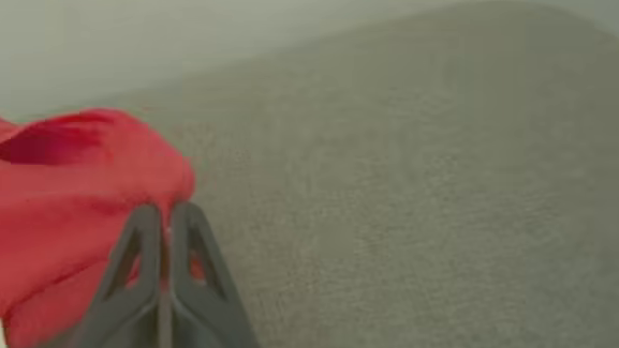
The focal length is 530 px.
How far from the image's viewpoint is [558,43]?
1.177 ft

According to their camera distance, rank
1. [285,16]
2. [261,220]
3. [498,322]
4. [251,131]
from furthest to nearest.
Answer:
[285,16] → [251,131] → [261,220] → [498,322]

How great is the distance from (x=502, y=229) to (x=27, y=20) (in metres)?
0.407

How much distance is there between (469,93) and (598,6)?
35.2 centimetres

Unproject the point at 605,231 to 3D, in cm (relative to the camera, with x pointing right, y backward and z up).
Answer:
(12.1, -24.9, -2.5)

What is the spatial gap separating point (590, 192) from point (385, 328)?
0.118 m

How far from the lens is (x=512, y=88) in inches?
12.73

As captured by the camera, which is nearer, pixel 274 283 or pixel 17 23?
pixel 274 283

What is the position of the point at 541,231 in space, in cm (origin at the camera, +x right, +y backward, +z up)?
(9.6, -24.7, -2.5)

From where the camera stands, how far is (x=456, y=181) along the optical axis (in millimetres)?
268

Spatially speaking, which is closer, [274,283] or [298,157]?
[274,283]

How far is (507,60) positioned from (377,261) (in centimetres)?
17.3

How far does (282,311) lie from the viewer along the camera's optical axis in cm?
21.6

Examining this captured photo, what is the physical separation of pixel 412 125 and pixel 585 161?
0.079m

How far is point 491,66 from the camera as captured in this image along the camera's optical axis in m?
0.339

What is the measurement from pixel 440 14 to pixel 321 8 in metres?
0.138

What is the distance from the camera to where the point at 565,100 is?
31.4 cm

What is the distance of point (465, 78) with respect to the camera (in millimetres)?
331

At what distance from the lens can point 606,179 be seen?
10.65 inches

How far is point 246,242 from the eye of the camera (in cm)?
24.1

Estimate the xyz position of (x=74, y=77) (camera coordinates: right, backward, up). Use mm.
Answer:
(-224, -478, 96)

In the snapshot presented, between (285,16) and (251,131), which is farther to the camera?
(285,16)

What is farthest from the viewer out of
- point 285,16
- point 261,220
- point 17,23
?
point 285,16
